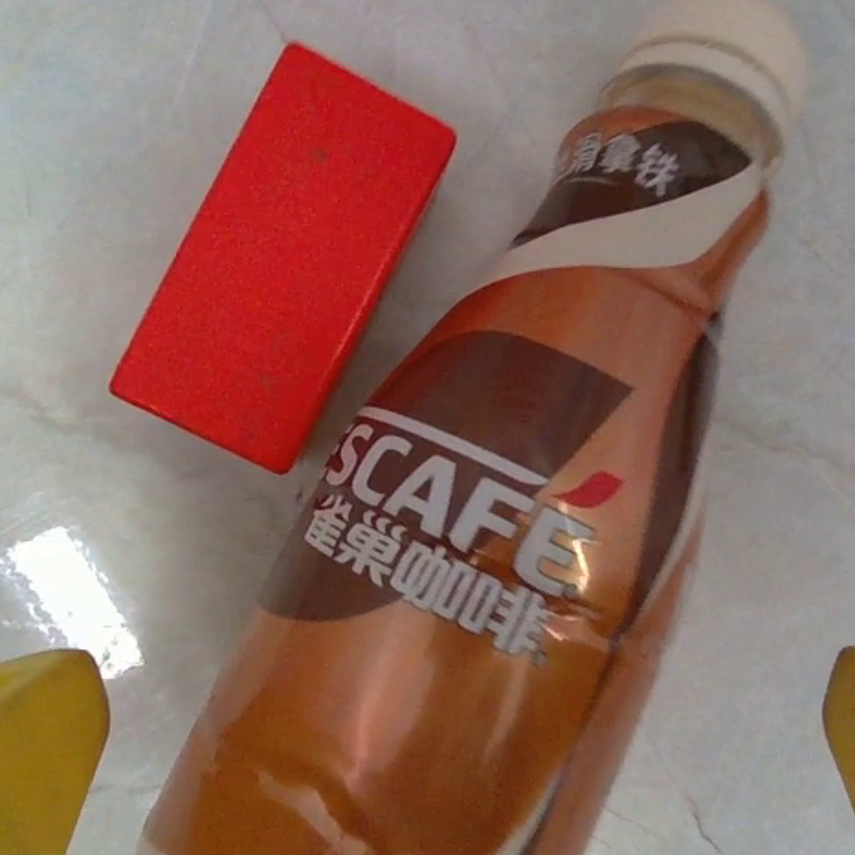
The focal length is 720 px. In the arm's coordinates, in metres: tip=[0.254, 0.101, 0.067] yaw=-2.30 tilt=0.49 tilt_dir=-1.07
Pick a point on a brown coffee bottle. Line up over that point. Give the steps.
Brown coffee bottle: at (507, 525)
Going straight down, the gripper lands at: (465, 689)
Offset right in the picture ≈ 0.004 m
Offset up in the picture ≈ 0.022 m
Picture right, in the arm's axes = (cos(yaw), sin(yaw)) = (cos(-2.30), sin(-2.30)) = (-0.666, -0.746)
Picture up, in the arm's axes = (-sin(yaw), cos(yaw)) = (0.746, -0.666)
Move = offset right · picture right + offset up · picture up = 0.004 · (-0.666, -0.746) + 0.022 · (0.746, -0.666) = (0.014, -0.018) m
Target = tip + move = (0.254, 0.101) + (0.014, -0.018) = (0.268, 0.083) m
Length of the move = √(0.014² + (-0.018)²) = 0.023 m
Lined up before the move (within 0.02 m)? 0.023 ≥ 0.02, so no
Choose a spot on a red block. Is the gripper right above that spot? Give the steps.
Red block: at (287, 250)
Going straight down, the gripper lands at: (465, 689)
Offset right in the picture ≈ -0.023 m
Offset up in the picture ≈ 0.060 m
Picture right, in the arm's axes = (cos(yaw), sin(yaw)) = (cos(-2.30), sin(-2.30)) = (-0.666, -0.746)
Picture up, in the arm's axes = (-sin(yaw), cos(yaw)) = (0.746, -0.666)
Move = offset right · picture right + offset up · picture up = -0.023 · (-0.666, -0.746) + 0.060 · (0.746, -0.666) = (0.060, -0.023) m
Target = tip + move = (0.254, 0.101) + (0.060, -0.023) = (0.314, 0.078) m
Length of the move = √(0.060² + (-0.023)²) = 0.064 m
Lined up (within 0.02 m)? 0.064 ≥ 0.02, so no
